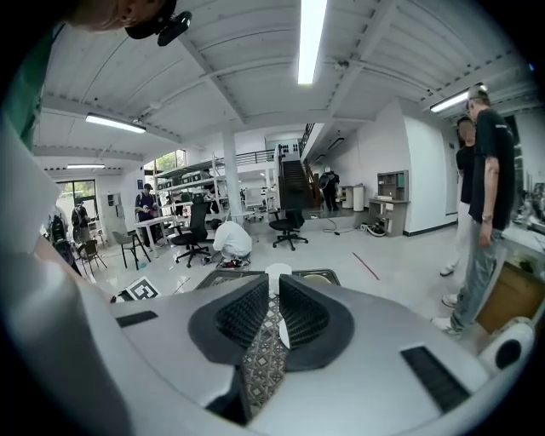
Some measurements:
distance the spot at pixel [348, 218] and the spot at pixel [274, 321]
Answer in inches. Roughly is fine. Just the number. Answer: 126
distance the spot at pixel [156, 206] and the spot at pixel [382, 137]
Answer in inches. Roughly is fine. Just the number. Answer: 237
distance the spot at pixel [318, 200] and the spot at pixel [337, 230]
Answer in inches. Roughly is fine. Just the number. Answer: 83
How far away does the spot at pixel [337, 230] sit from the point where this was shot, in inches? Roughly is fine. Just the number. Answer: 114
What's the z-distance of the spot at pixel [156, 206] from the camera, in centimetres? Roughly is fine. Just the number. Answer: 277
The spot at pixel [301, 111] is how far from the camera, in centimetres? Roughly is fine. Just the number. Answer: 251
